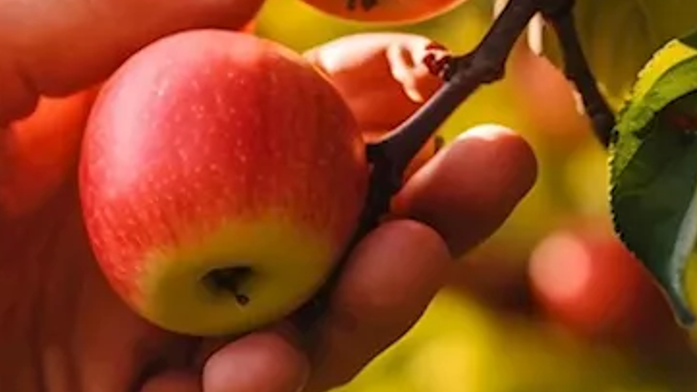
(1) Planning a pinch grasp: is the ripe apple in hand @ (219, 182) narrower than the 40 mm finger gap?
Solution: nope
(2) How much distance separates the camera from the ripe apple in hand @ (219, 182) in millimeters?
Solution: Roughly 556 mm from the viewpoint.
